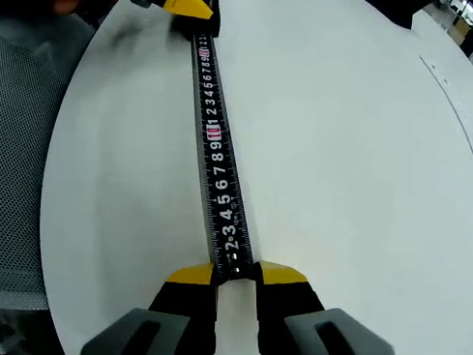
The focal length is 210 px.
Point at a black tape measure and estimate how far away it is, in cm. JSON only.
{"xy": [223, 205], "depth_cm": 12.6}
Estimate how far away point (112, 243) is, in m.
0.132
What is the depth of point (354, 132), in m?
0.158
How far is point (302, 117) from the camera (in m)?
0.164
